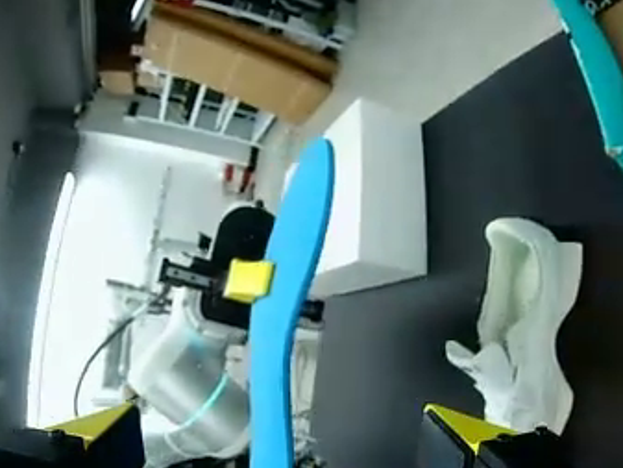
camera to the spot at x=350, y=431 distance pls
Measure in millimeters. ~730 millimeters
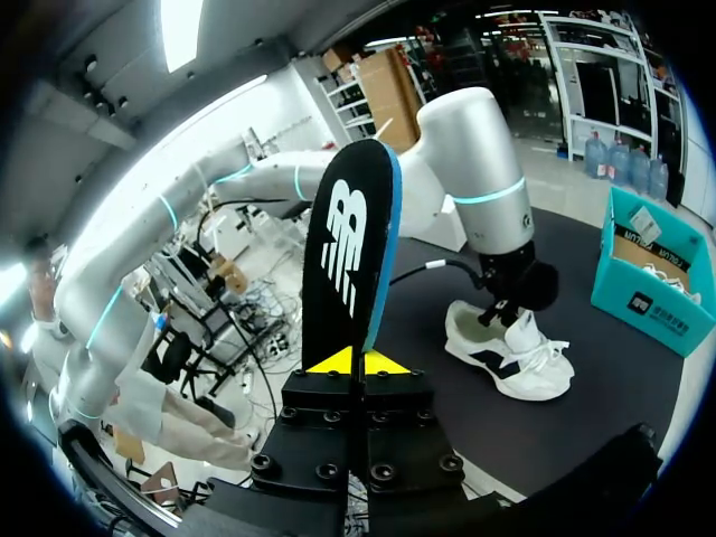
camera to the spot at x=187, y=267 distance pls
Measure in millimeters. ~3426 millimeters
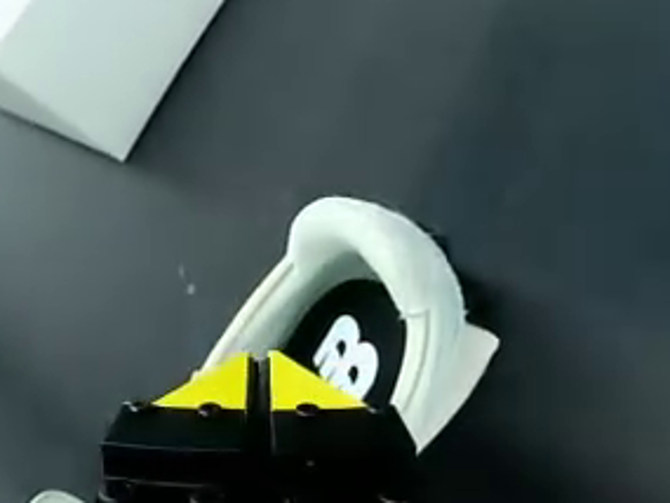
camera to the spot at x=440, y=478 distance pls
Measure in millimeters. ~219 millimeters
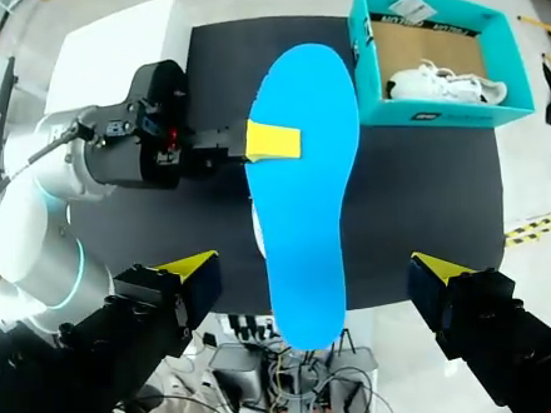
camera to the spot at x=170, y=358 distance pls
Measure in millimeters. ~1436 millimeters
